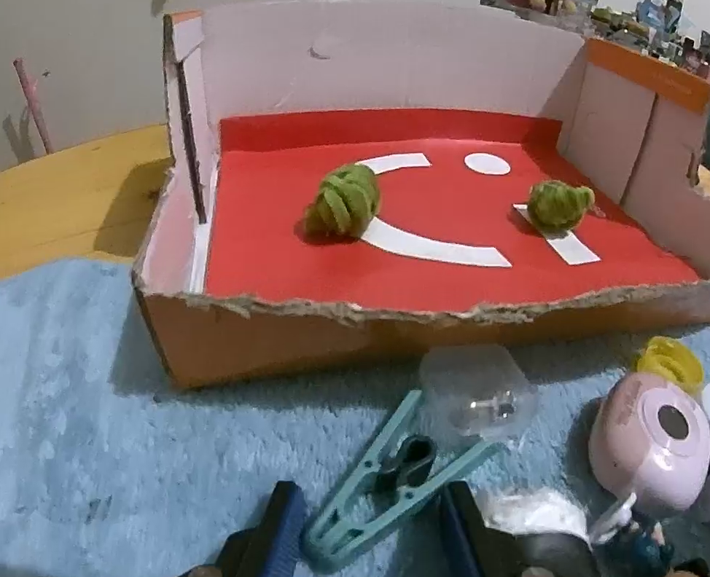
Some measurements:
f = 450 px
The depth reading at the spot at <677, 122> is 0.212 m.
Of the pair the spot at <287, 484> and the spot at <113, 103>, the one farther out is the spot at <113, 103>.
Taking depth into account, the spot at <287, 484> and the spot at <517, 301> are 0.120 m apart.
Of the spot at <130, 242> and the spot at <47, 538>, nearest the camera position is the spot at <47, 538>.
